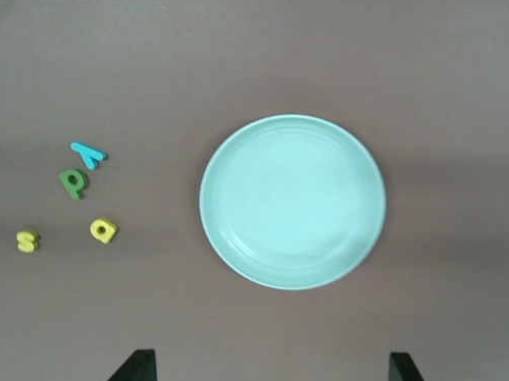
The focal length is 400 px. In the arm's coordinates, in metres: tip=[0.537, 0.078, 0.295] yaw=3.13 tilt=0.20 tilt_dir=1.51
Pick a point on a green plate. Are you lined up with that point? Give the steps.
Green plate: pixel (292, 202)
Where the gripper would land: (292, 190)
Offset right in the picture ≈ 0.000 m
Offset up in the picture ≈ -0.014 m
Picture right, in the arm's axes = (cos(yaw), sin(yaw)) = (cos(3.13), sin(3.13)) = (-1.000, 0.012)
Picture up, in the arm's axes = (-sin(yaw), cos(yaw)) = (-0.012, -1.000)
Move = offset right · picture right + offset up · picture up = 0.000 · (-1.000, 0.012) + (-0.014) · (-0.012, -1.000) = (0.000, 0.014) m
Goal = tip + move = (0.537, 0.078) + (0.000, 0.014) = (0.537, 0.092) m
Distance to move = √(0.000² + 0.014²) = 0.014 m
Lined up (within 0.02 m)? 0.014 < 0.02, so yes
